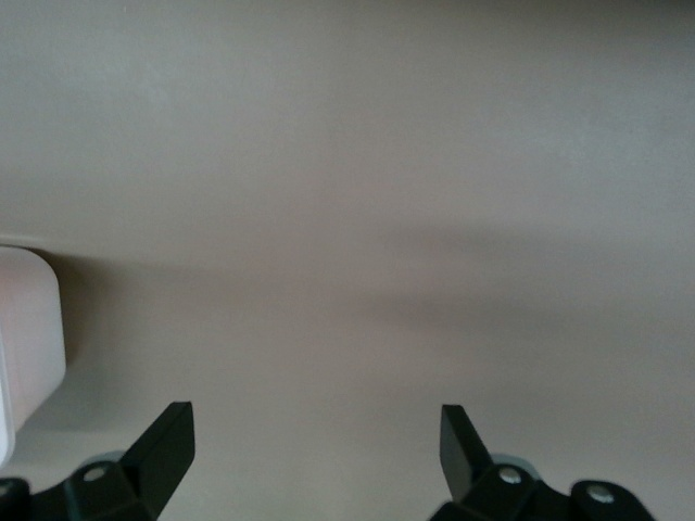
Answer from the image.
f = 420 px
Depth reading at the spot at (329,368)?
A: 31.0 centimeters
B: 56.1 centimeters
B
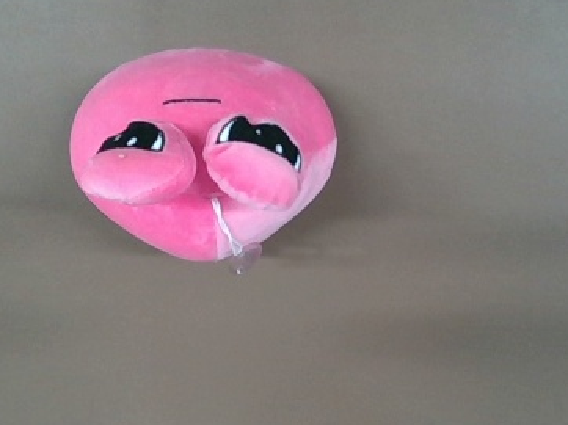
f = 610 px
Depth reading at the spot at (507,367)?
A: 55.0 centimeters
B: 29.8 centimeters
A
